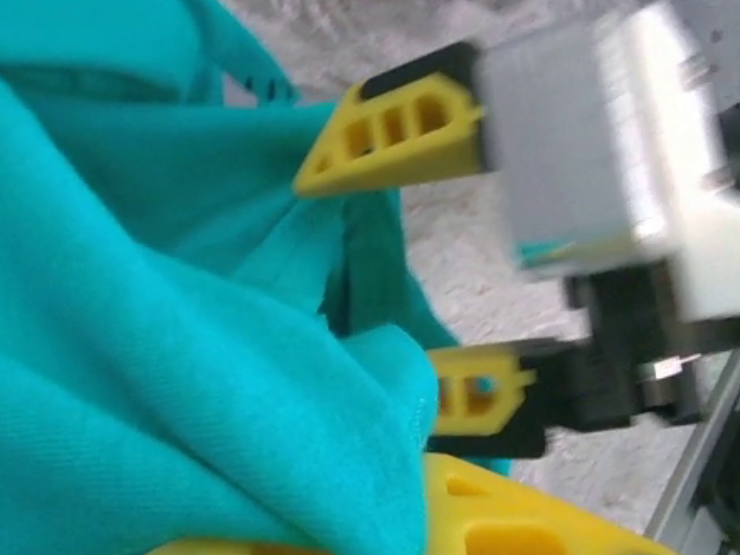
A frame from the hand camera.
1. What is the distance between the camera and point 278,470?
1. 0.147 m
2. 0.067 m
2
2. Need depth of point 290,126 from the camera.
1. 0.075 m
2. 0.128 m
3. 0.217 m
3
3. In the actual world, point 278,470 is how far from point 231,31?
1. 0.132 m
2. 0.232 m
2
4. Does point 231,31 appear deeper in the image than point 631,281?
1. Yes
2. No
1
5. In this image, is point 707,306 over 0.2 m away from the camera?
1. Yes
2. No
2
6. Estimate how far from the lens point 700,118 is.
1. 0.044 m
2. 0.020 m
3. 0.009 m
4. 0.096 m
4
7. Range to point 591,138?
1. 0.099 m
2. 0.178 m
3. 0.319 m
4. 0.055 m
1
